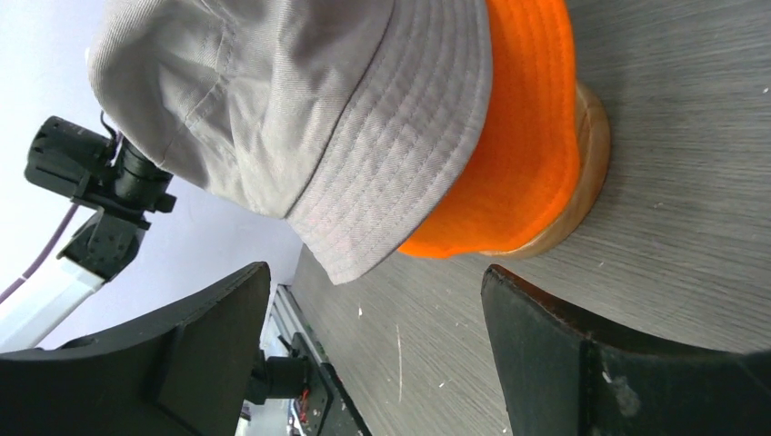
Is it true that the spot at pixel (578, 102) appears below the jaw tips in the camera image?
no
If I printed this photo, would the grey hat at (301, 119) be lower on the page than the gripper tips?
no
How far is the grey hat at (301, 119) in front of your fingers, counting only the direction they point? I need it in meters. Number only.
0.05
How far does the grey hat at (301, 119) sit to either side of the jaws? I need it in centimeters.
left by 3
